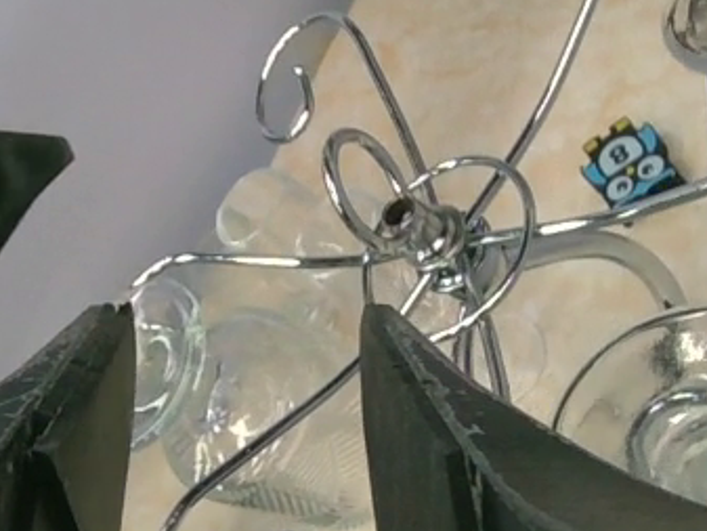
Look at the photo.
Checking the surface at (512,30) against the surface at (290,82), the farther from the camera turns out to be the surface at (290,82).
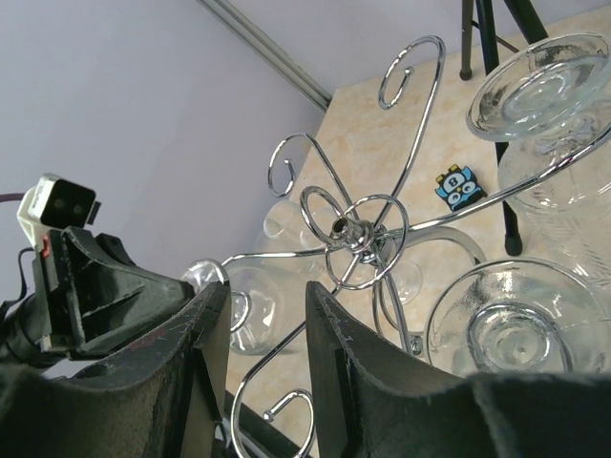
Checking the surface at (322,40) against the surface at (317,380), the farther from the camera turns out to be the surface at (322,40).
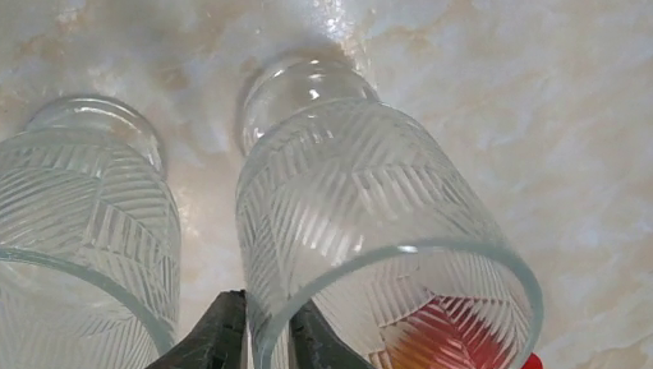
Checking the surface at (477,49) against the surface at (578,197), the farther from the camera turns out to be the surface at (578,197).
